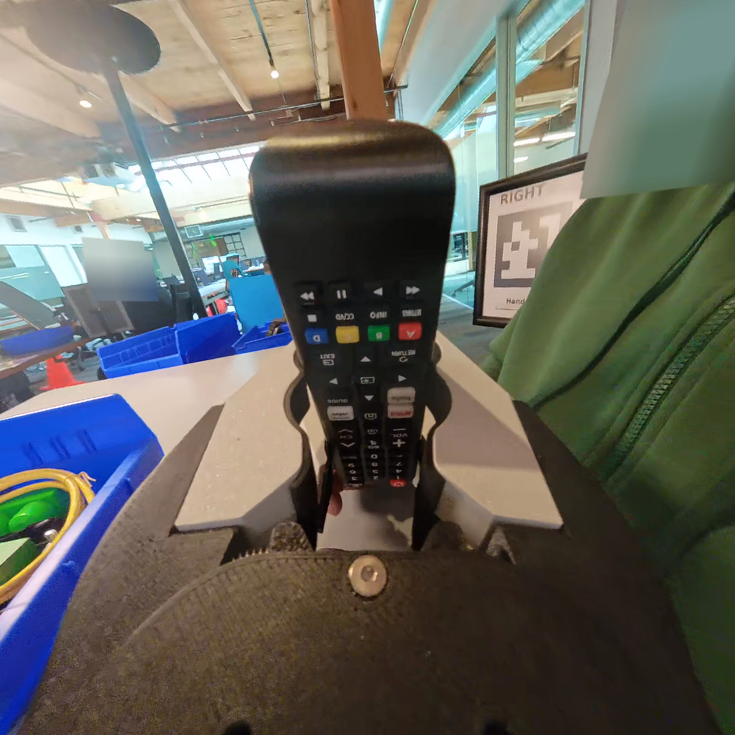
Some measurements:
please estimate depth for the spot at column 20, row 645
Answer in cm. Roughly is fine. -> ~16 cm
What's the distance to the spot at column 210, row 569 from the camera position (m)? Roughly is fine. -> ~0.05 m
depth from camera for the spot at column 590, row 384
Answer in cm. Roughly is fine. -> ~24 cm
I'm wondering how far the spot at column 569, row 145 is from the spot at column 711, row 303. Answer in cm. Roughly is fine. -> ~432 cm
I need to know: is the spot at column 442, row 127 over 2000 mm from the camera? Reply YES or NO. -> YES
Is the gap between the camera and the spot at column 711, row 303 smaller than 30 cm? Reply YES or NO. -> YES
